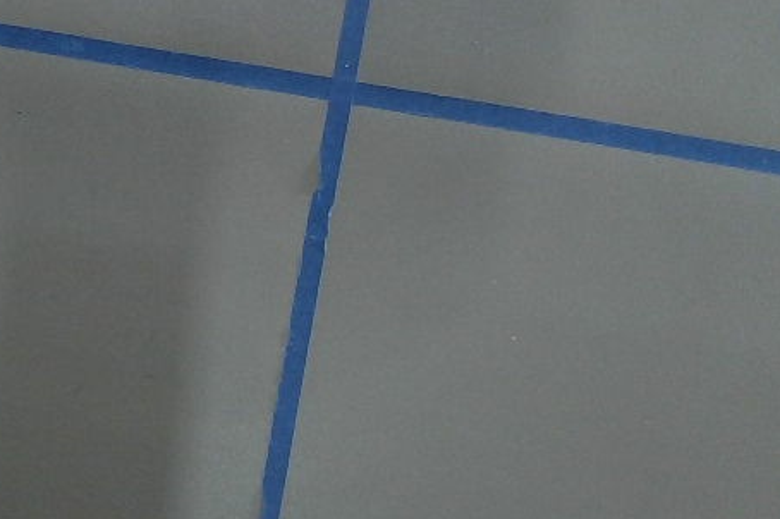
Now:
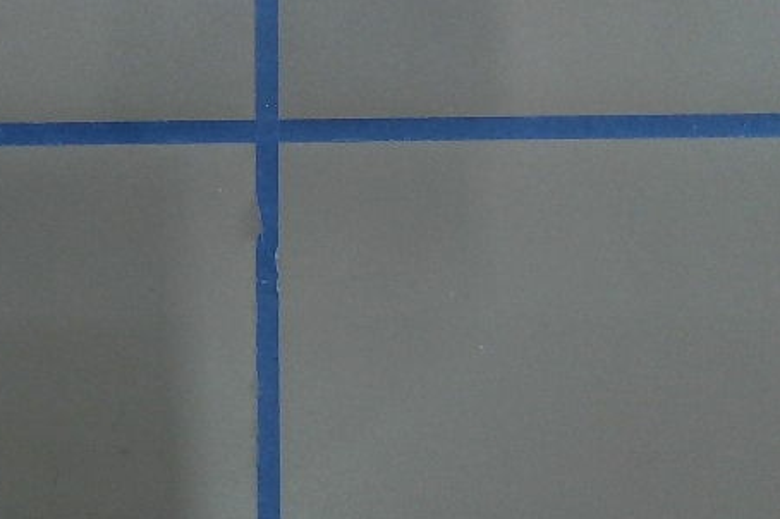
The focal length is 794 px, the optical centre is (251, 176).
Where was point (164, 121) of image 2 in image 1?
[242, 63]
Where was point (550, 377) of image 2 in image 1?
[574, 377]
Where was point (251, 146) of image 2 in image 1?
[324, 103]
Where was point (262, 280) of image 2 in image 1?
[310, 235]
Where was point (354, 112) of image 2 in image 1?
[431, 87]
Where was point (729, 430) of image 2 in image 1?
[736, 459]
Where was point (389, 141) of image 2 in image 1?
[459, 122]
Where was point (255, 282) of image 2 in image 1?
[303, 236]
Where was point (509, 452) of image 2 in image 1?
[520, 442]
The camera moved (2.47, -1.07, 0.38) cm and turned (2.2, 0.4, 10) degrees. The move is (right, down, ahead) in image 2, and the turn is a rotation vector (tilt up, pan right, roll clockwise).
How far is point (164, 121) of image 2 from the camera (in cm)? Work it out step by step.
In image 1: (242, 63)
Lens distortion: small
With the camera's turn undone = (242, 63) rotated by (-2.2, -0.4, -10) degrees = (220, 98)
Parallax in x = 220 - 164 = 56 px
Pixels from centre = 220 - 251 = -31 px
Depth = (focal length * move right - pixels from centre * move ahead) / parallax = (794 * 2.47 - (-31) * 0.38) / 56 = (1961.18 - (-11.78)) / 56 = 1972.96 / 56 = 35.2 cm
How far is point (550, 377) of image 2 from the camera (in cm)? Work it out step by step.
In image 1: (574, 377)
Lens distortion: small
With the camera's turn undone = (574, 377) rotated by (-2.2, -0.4, -10) degrees = (603, 350)
Parallax in x = 603 - 550 = 53 px
Pixels from centre = 603 - 251 = 352 px
Depth = (focal length * move right - pixels from centre * move ahead) / parallax = (794 * 2.47 - 352 * 0.38) / 53 = (1961.18 - 133.76) / 53 = 1827.42 / 53 = 34.5 cm
